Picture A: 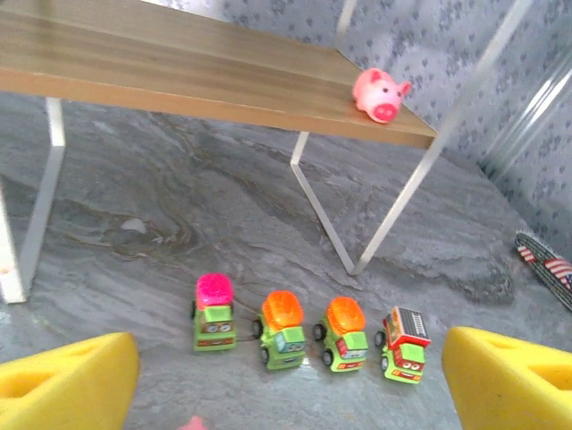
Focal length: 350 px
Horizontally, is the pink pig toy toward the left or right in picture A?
right

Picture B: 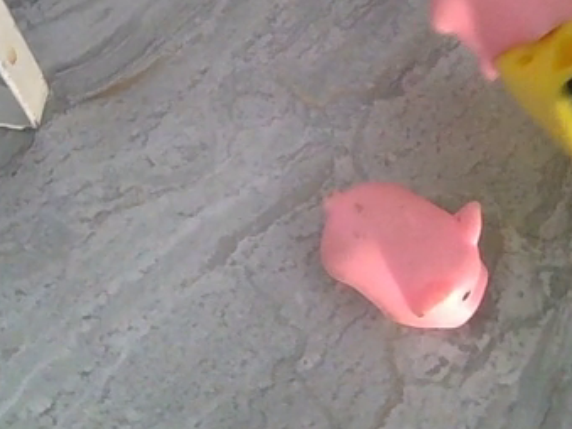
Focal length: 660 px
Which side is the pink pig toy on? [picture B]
right

